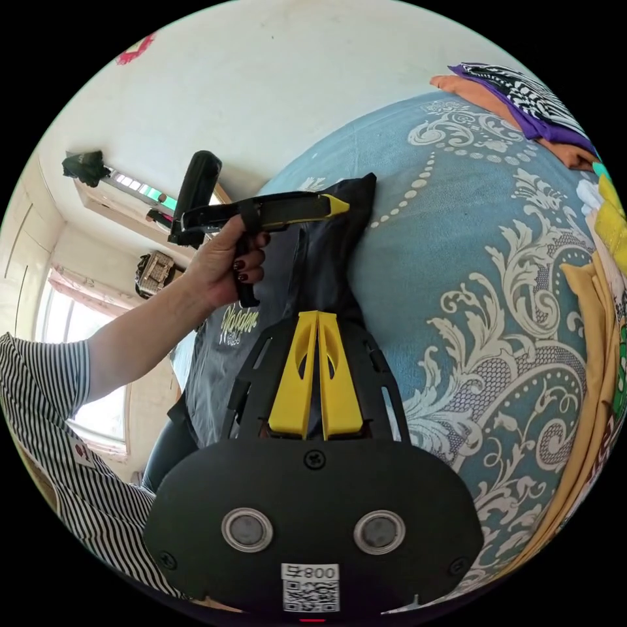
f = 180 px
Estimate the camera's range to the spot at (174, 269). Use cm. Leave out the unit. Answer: 204.9
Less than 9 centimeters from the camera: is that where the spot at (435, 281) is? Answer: Nope.
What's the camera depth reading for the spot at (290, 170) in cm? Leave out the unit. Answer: 55.5
